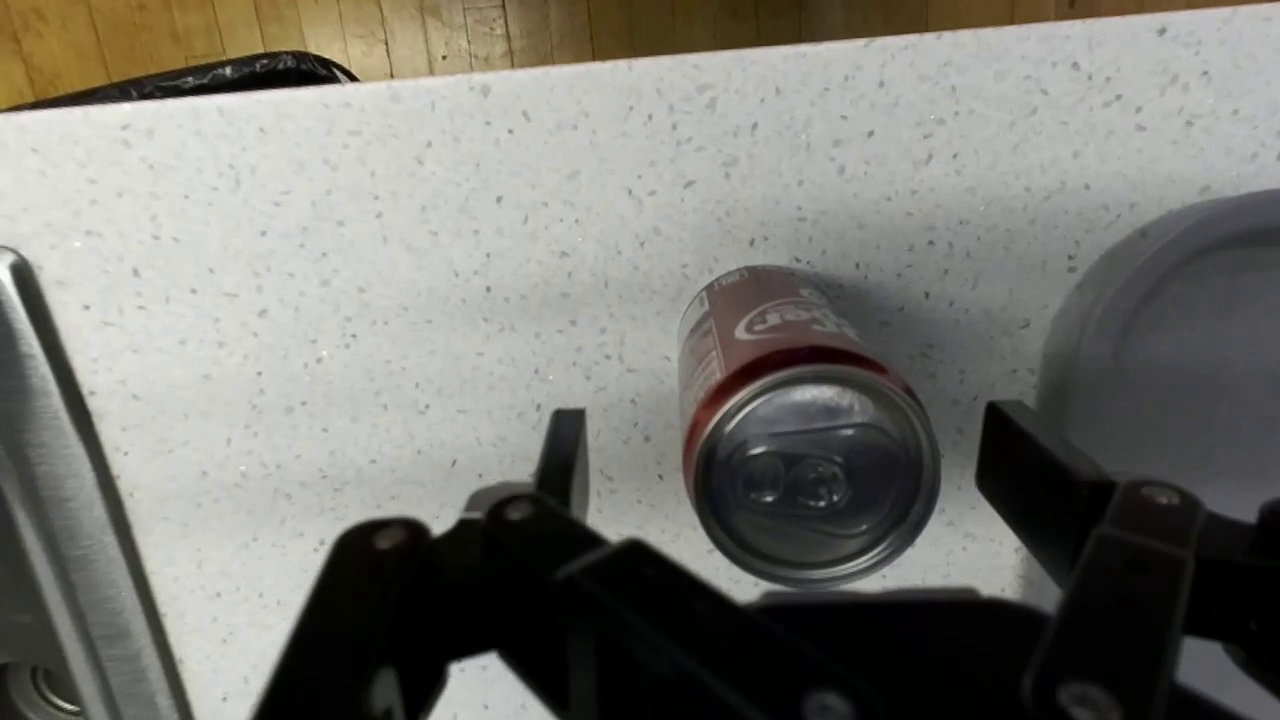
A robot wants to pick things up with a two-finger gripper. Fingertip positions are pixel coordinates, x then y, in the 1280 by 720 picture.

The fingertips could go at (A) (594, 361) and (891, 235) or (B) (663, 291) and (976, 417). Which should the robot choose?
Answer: B

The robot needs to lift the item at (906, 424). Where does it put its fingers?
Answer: [[651, 479], [938, 365]]

